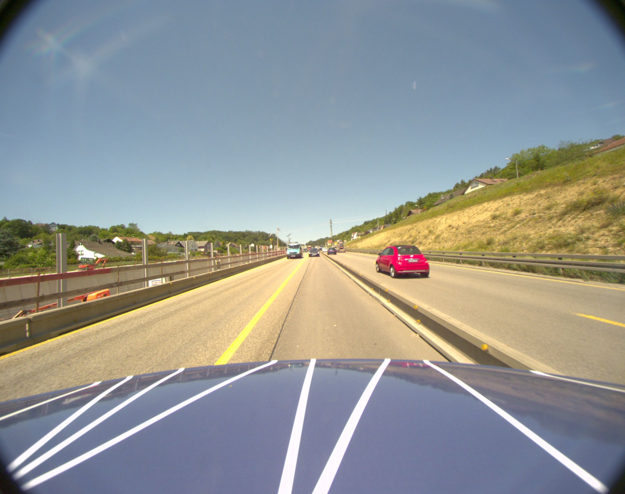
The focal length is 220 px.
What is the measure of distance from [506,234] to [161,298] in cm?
2347

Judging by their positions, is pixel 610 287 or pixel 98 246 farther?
pixel 98 246

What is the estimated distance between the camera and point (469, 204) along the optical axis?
32100 millimetres

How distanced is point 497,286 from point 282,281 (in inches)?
349

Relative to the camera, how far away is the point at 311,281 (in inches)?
424

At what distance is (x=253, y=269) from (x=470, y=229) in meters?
22.9

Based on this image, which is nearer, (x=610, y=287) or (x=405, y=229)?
(x=610, y=287)

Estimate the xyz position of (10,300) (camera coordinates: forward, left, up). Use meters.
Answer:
(23.51, 32.51, -5.50)

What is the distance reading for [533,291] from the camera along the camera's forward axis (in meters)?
7.07

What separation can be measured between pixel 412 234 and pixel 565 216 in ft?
78.2

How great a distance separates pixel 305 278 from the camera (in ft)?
38.9

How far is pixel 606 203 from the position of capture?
44.7 feet

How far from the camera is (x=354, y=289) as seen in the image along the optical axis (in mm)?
8358

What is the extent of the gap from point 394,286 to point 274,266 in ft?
43.9

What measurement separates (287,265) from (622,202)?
70.0ft

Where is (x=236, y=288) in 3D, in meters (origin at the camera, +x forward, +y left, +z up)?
(9.54, 3.37, -1.70)

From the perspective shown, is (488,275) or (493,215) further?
(493,215)

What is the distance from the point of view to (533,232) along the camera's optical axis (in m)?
15.7

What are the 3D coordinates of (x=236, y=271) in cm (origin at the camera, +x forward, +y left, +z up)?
(1447, 506, -144)

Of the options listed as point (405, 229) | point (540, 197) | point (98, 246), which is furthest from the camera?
point (98, 246)

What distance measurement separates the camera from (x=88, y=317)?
493cm

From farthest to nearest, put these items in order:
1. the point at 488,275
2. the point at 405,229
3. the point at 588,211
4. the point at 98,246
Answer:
the point at 98,246
the point at 405,229
the point at 588,211
the point at 488,275

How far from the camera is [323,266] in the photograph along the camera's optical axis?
18.2 meters
